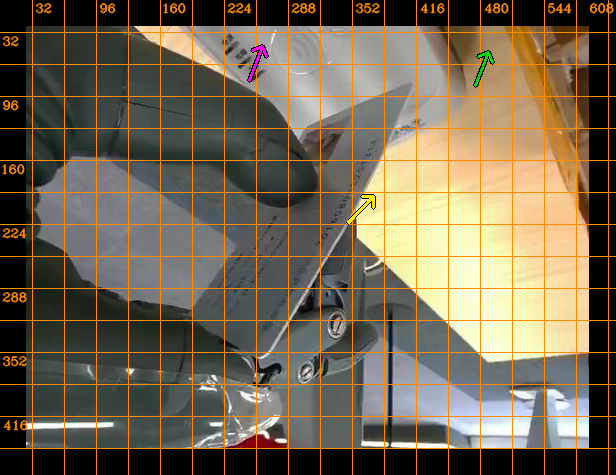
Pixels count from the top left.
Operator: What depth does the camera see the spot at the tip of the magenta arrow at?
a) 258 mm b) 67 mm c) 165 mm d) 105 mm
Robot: c
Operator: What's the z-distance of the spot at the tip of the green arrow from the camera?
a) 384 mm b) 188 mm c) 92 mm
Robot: b
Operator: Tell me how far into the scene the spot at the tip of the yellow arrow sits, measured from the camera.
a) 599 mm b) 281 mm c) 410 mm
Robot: b
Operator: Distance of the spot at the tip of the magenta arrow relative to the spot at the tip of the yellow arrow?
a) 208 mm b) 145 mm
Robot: b
